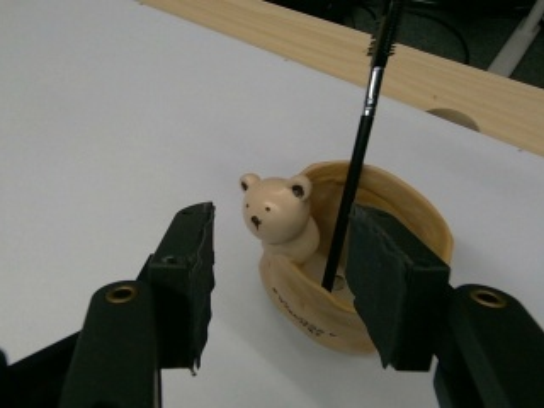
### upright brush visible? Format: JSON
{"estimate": true}

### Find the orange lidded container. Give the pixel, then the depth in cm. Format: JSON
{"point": null, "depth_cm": null}

